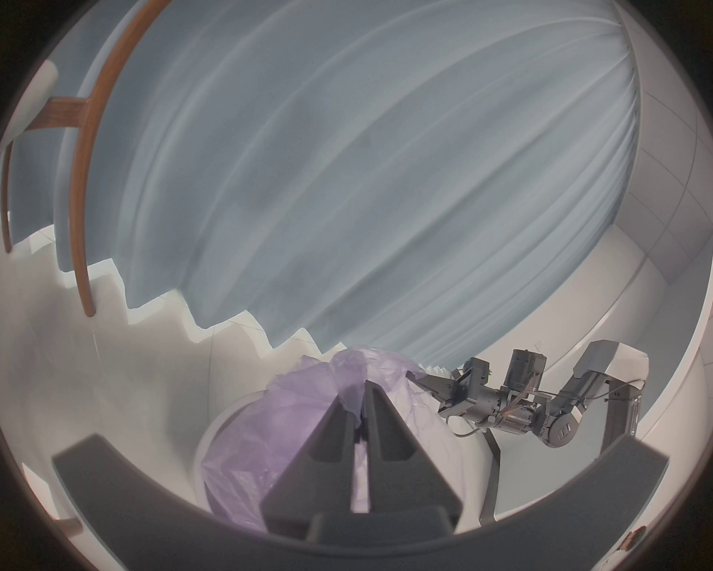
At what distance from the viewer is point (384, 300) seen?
0.552 m

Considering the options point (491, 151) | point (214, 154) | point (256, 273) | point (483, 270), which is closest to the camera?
point (214, 154)

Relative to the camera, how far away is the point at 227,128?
185 millimetres

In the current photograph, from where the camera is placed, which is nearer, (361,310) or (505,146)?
(505,146)

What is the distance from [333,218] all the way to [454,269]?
42.3 centimetres

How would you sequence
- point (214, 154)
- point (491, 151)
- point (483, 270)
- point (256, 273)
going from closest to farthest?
1. point (214, 154)
2. point (491, 151)
3. point (256, 273)
4. point (483, 270)

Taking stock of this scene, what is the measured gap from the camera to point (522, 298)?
1.061 m

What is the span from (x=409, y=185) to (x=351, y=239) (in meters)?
0.153

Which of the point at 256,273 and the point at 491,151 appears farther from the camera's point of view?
the point at 256,273

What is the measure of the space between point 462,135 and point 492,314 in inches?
42.73

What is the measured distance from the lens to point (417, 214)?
34.4 cm

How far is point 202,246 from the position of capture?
1.008ft

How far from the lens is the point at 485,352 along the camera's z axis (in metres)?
1.730

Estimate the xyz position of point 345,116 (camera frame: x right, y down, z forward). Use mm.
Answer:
(-14, -217, 198)

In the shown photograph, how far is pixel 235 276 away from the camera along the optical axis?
322 mm

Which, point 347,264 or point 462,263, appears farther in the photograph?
point 462,263

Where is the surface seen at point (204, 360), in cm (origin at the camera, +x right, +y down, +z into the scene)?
(-34.2, 16.6, 35.0)

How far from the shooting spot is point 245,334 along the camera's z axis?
0.480 metres

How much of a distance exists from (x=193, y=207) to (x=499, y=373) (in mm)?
2397

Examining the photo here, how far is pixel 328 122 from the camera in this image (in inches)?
7.94

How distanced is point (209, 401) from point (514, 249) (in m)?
1.028

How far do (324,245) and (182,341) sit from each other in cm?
38.3

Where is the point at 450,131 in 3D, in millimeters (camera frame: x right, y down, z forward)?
(176, -290, 280)
